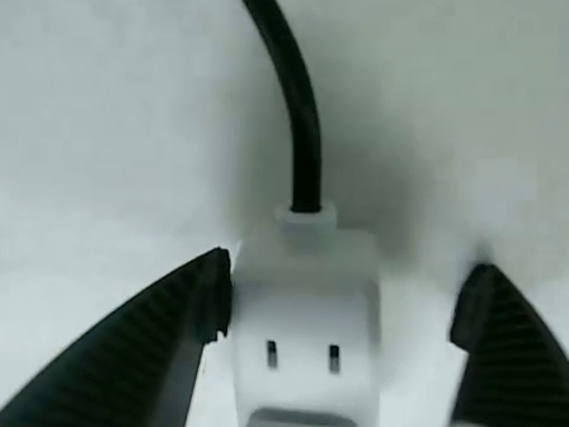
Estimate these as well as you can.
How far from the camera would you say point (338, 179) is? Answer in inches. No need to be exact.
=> 5 inches
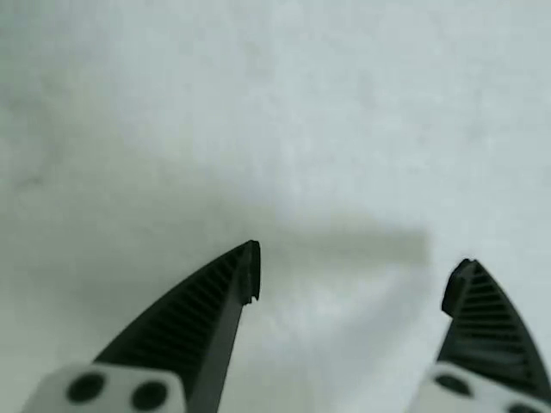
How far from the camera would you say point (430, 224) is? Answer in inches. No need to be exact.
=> 5 inches
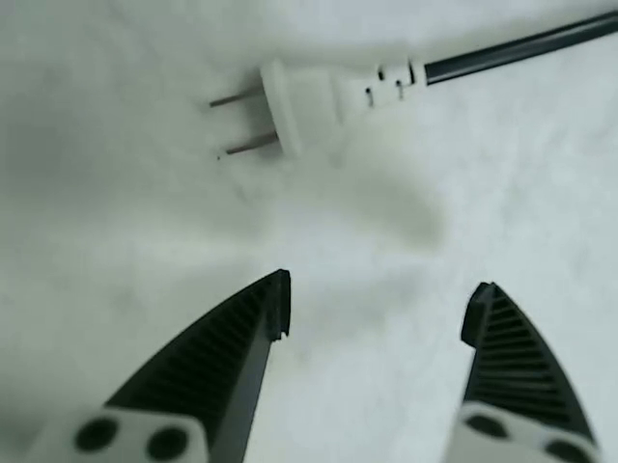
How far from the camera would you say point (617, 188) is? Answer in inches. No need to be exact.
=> 5 inches
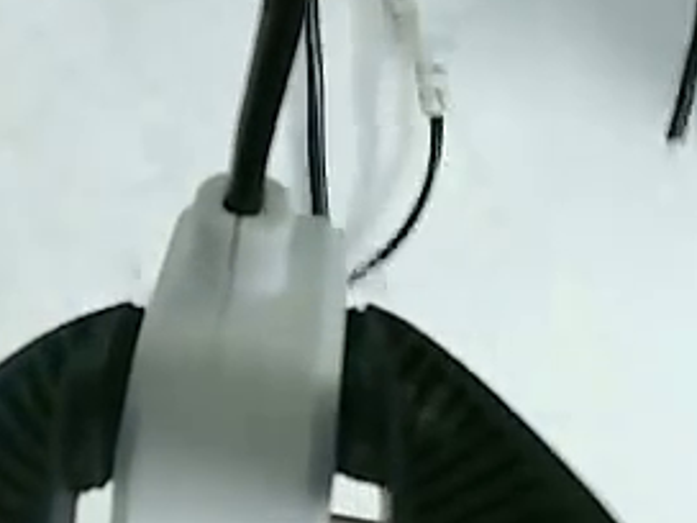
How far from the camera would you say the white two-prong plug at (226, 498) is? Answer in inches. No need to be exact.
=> 5 inches
